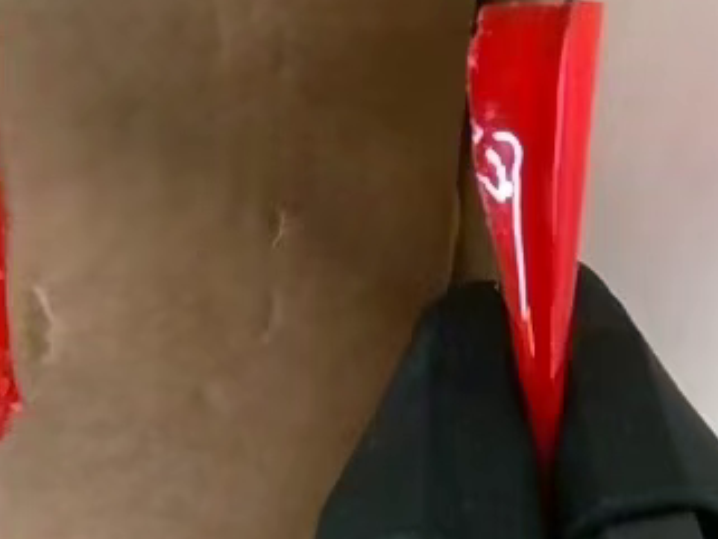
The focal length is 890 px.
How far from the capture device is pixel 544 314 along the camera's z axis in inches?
2.65

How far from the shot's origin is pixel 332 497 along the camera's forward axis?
65 millimetres

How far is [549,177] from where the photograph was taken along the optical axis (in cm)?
6.5

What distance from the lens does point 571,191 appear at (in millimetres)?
65

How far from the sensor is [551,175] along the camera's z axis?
6.4cm

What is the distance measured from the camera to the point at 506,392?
6.6 cm

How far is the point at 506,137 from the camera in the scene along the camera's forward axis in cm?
6.5

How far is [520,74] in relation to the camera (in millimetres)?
63

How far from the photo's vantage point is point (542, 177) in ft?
0.21
